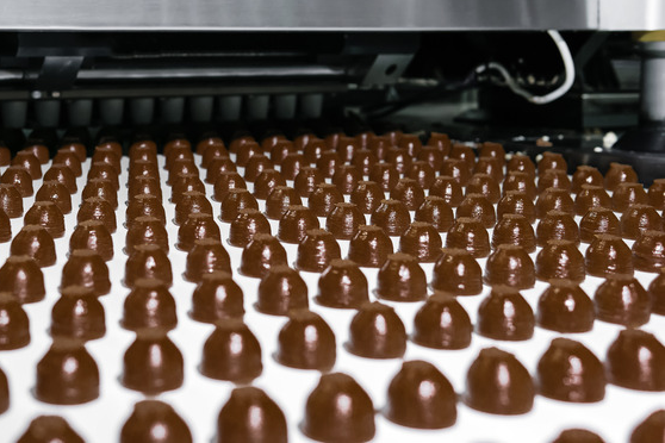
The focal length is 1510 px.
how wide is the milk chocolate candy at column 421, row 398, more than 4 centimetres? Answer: no
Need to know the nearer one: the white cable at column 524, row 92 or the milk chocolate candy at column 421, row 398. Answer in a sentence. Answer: Comparing the white cable at column 524, row 92 and the milk chocolate candy at column 421, row 398, the smaller distance from the camera belongs to the milk chocolate candy.
